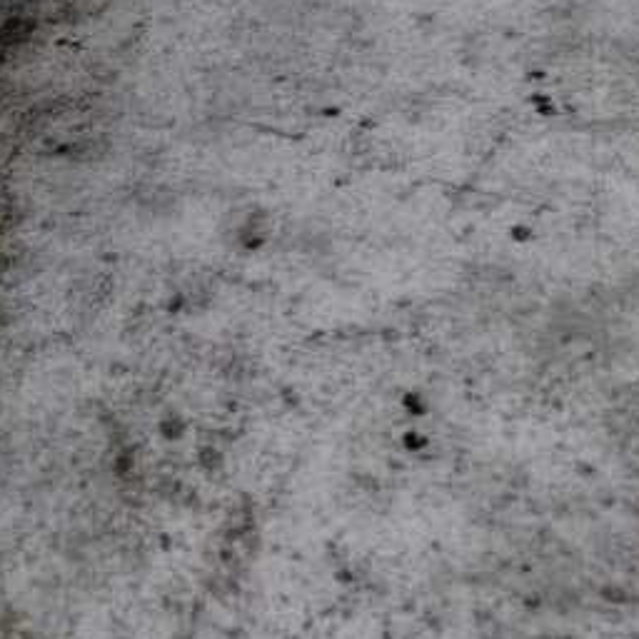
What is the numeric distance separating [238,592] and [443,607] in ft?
0.58

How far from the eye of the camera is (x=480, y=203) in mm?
892

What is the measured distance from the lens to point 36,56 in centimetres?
124

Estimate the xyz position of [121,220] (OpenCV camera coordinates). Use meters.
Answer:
(-0.25, -0.12, 0.99)

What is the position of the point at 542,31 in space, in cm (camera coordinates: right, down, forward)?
(27, -35, 103)

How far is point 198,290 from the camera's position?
90 centimetres

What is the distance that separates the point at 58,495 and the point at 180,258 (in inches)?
12.1

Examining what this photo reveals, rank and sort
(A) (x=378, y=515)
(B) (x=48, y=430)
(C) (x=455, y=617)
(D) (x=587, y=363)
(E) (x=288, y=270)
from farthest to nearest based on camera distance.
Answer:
(E) (x=288, y=270) → (B) (x=48, y=430) → (D) (x=587, y=363) → (A) (x=378, y=515) → (C) (x=455, y=617)

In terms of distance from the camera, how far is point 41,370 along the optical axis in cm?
88

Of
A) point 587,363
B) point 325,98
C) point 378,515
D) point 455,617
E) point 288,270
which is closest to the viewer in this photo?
point 455,617

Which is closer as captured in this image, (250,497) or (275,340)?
(250,497)

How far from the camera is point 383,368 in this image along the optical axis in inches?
31.2

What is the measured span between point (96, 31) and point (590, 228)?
2.69 ft

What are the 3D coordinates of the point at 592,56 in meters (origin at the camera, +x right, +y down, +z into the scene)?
(0.32, -0.31, 0.99)

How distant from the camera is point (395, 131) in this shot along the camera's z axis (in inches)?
38.7

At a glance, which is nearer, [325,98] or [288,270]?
[288,270]

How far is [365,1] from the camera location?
1144mm

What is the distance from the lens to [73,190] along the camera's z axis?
1042 mm

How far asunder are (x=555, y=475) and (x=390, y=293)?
25 centimetres

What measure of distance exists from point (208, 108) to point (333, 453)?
55cm

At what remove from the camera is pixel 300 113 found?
104 cm

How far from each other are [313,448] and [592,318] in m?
0.29

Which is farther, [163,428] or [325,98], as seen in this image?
[325,98]
